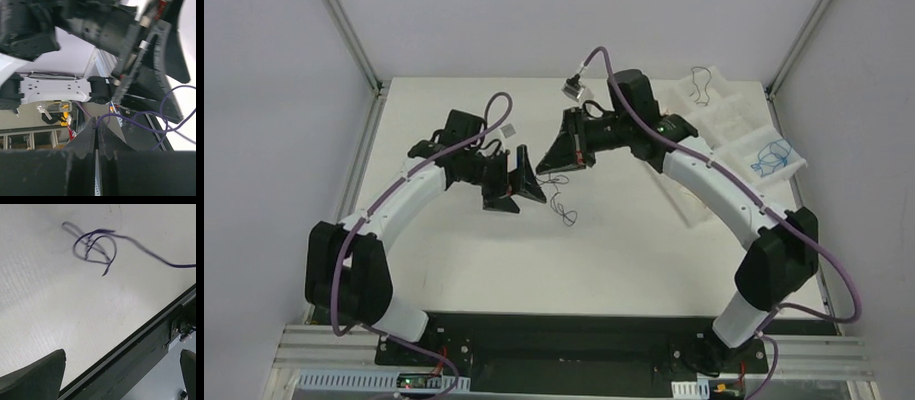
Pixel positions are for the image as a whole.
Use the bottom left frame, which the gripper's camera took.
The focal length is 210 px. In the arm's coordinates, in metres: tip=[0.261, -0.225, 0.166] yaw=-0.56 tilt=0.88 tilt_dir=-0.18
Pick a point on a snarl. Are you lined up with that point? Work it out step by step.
Snarl: pixel (94, 244)
Going straight down, the gripper lands at: (24, 295)
Gap right in the picture ≈ 0.104 m
Gap up in the picture ≈ 0.037 m
Picture right, in the arm's axes = (cos(yaw), sin(yaw)) = (cos(-0.56), sin(-0.56)) = (0.847, -0.531)
Picture up, in the arm's axes = (-sin(yaw), cos(yaw)) = (0.531, 0.847)
Move = gap right × picture right + gap up × picture up = 0.104 × (0.847, -0.531) + 0.037 × (0.531, 0.847) = (0.108, -0.024) m
New position = tip + move = (0.261, -0.225) + (0.108, -0.024) = (0.369, -0.249) m
Length of the move = √(0.108² + (-0.024)²) = 0.111 m
Lined up (within 0.02 m)? 0.111 ≥ 0.02, so no
